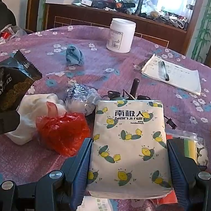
Q: Tell me the distance between the camera and pixel <62, 47>. Give it in cm. Tell me briefly.
A: It's roughly 50.3 cm from the lens.
Q: Say which is more distant from the camera: the crumpled blue cloth near <74, 54> or the white lidded plastic jar near <121, 35>. Tell me briefly.
A: That would be the white lidded plastic jar.
Q: depth check: pixel <170, 14> beyond pixel <81, 135>? Write 1 for yes and 0 for no.
A: 1
Q: What's the 3D distance the white lidded plastic jar near <121, 35> to the crumpled blue cloth near <74, 54> in cm? Tell me briefly.
A: My estimate is 20.7 cm.
Q: What depth would a depth sensor at the camera report for pixel <81, 189> in cm? Tell me briefly.
A: Around 8.3 cm.
Q: i need the depth for pixel <21, 2>
Give it in cm. Tell me briefly.
A: About 141.3 cm.
Q: What's the depth to pixel <142, 40> in cm? Tell me briefly.
A: Approximately 65.7 cm.
Q: Estimate how far from the lens pixel <111, 167> is. Give it in cm. Tell me briefly.
A: 9.7 cm.
